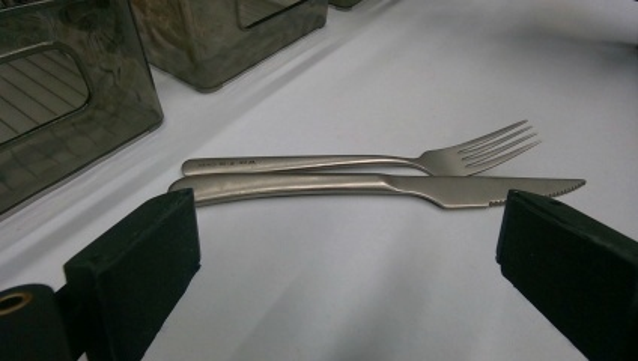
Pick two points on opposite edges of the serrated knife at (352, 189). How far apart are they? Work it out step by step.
Actual size: about 21.6 cm
Opposite edges: (169, 188), (565, 192)
Size in pixels = sqrt((565 - 169)^2 + (192 - 188)^2) = 396 px
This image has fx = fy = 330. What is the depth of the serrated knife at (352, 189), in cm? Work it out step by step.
Depth = focal length * actual size / size in pixels = 330 * 21.6 / 396 = 18.0 cm
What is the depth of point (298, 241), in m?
0.152
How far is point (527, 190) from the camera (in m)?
0.183
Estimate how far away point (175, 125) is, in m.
0.198
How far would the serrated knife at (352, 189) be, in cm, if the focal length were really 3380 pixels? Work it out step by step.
Depth = focal length * actual size / size in pixels = 3380 * 21.6 / 396 = 184.4 cm
